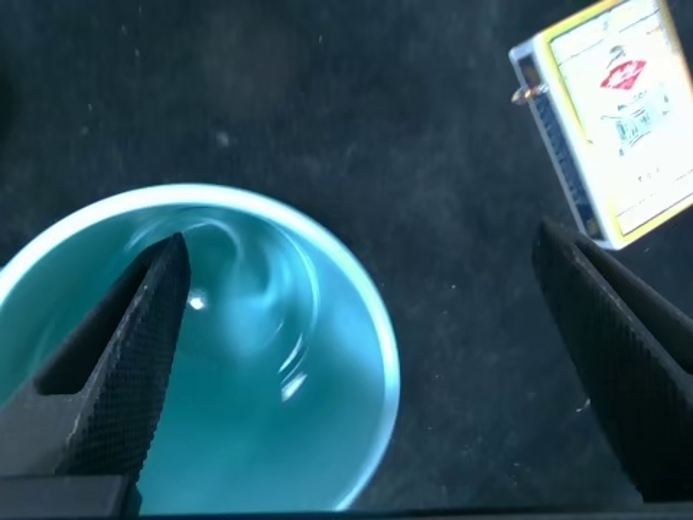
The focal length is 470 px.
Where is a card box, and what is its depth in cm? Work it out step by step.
Location: (621, 123)
Edges: (551, 155), (692, 82)
Span in pixels = sqrt((692 - 551)^2 + (155 - 82)^2) = 159 px
True span ≈ 6.7 cm
Depth = focal length * true span / span in pixels = 470 * 6.7 / 159 = 19.8 cm
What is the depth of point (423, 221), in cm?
19.6
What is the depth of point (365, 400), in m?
0.11
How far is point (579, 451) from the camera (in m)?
0.23
